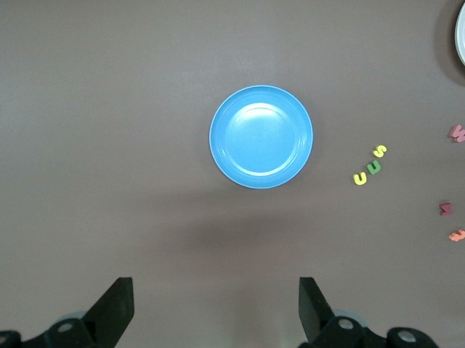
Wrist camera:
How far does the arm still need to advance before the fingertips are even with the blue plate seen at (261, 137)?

40.2 cm

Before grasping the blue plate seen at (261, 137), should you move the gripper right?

yes

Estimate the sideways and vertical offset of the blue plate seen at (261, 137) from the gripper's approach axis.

6.3 cm to the right, 10.6 cm up

